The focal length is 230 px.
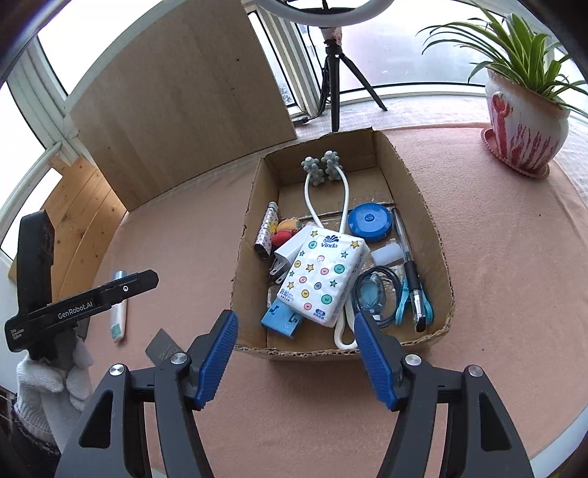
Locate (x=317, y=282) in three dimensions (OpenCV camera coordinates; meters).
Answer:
(0.017, 0.021, 0.176)

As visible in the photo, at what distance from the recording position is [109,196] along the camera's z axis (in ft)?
1.733

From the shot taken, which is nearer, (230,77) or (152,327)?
(152,327)

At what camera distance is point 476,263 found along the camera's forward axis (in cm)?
18.3

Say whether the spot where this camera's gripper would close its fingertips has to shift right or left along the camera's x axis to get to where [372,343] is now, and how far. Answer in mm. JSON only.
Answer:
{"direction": "right", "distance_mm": 31}

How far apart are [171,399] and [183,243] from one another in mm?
343

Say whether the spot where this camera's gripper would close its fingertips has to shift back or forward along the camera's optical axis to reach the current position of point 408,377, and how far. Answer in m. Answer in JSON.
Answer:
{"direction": "back", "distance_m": 0.063}

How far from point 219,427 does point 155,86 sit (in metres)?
0.602

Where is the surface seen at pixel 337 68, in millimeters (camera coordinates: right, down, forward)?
(79, -350, 314)

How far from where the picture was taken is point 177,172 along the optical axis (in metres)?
0.479

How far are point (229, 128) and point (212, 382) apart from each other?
1.543 ft

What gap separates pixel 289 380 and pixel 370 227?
0.572 ft

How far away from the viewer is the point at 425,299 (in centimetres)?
16.0

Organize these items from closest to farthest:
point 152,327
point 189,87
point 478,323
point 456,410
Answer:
point 456,410 < point 478,323 < point 152,327 < point 189,87

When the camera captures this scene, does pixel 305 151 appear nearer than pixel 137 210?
Yes

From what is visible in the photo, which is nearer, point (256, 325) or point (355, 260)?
point (355, 260)

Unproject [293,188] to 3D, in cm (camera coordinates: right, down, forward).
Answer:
(-0.2, -9.8, 32.4)

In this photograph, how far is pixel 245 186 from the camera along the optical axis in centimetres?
37.8

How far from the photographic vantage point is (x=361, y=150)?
0.282 meters

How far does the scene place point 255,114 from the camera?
386 millimetres

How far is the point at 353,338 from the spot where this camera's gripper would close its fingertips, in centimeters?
8.0

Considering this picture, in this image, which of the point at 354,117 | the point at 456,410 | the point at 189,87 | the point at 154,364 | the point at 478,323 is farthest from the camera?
the point at 354,117

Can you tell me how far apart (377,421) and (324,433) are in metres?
0.048

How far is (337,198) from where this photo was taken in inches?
11.20

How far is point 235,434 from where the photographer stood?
17.0 cm

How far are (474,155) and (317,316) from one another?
0.355 m

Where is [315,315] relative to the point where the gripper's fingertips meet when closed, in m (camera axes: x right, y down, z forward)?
(0.014, 0.009, 0.037)
